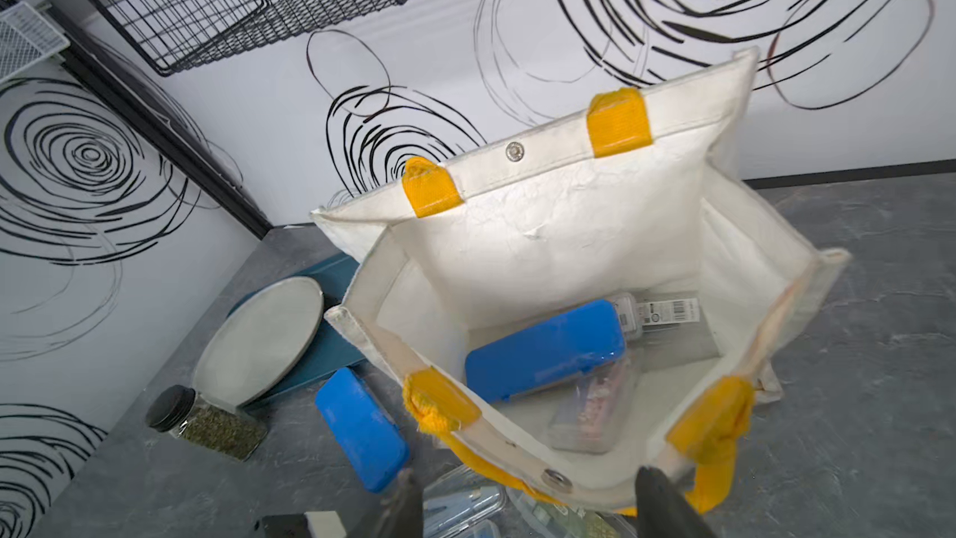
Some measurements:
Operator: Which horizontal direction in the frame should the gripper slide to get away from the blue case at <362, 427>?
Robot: right
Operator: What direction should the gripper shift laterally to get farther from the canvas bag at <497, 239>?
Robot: right
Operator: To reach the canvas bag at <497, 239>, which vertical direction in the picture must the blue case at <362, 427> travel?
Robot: up
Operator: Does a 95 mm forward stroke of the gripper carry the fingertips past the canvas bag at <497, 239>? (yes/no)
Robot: no
